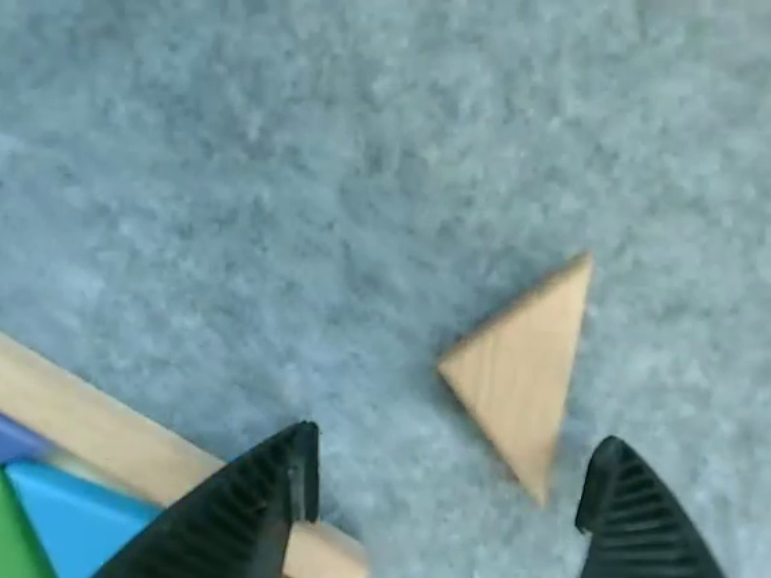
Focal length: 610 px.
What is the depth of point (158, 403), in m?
0.120
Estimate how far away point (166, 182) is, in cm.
11.5
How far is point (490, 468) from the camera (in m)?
0.124
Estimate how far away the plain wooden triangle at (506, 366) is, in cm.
11.0
